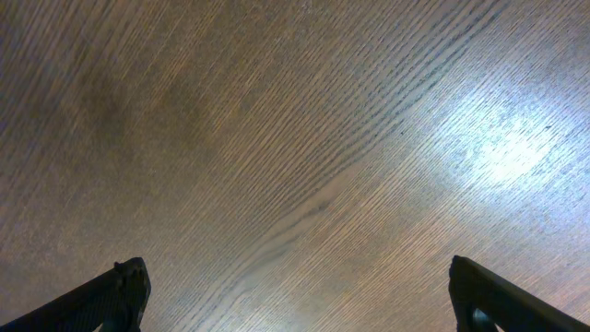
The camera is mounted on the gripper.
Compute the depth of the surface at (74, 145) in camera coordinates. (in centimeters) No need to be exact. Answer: 20
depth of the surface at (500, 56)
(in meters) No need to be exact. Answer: 0.19
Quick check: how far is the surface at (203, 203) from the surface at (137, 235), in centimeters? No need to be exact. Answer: 6
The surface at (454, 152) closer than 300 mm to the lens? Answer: yes
